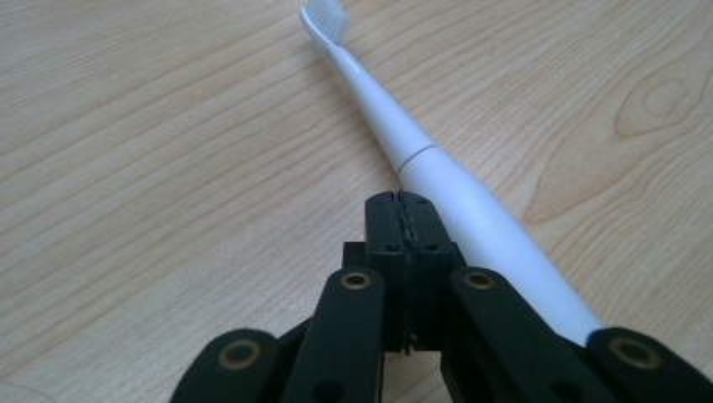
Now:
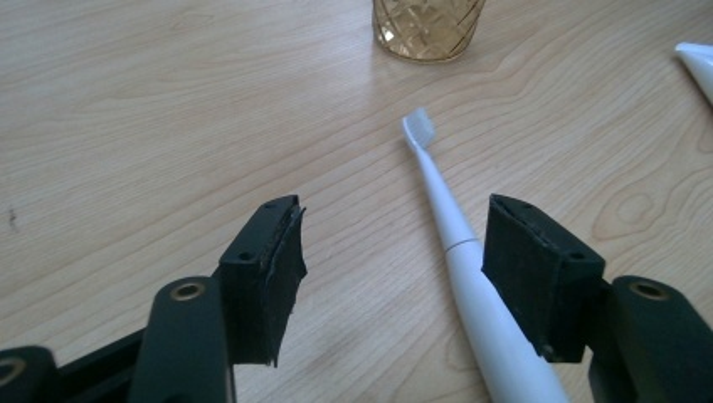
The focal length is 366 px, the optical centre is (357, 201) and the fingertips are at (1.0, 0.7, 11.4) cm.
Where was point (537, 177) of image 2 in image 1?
[542, 64]
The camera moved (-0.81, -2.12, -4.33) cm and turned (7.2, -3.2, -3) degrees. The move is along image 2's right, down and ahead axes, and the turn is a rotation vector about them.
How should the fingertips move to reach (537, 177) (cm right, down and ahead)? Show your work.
Match in image 1: (542, 64)
Lens distortion: small
Without the rotation = (542, 64) rotated by (-7.2, 3.2, 3) degrees = (567, 121)
Shift in y = 121 − 177 = -56 px
Pixels from centre = 121 − 201 = -80 px
Depth = (focal length × move down − pixels from centre × move ahead) / shift = (366 × (-2.12) − (-80) × (-4.33)) / (-56) = (-775.92 − 346.4) / (-56) = -1122.32 / (-56) = 20.0 cm
Right of the camera = (x − centre x) × depth / focal length = (537 − 357) × 20.0 / 366 = 9.8 cm
Down from the camera = (y − centre y) × depth / focal length = (177 − 201) × 20.0 / 366 = -1.3 cm
From the fingertips = (right, down, depth) − fingertips = (9.8, -1.3, 20.0) − (1.0, 0.7, 11.4) = (8.8, -2.0, 8.6) cm
Would closing now pinch that exact spot? no
